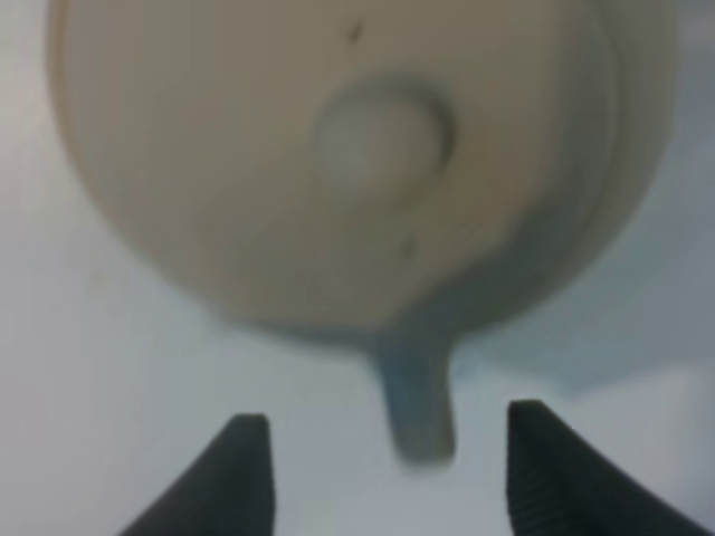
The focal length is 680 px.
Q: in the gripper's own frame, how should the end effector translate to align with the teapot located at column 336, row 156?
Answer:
Left: 0.6 cm, up: 3.9 cm.
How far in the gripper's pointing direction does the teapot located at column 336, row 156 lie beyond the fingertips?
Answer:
4.8 cm.
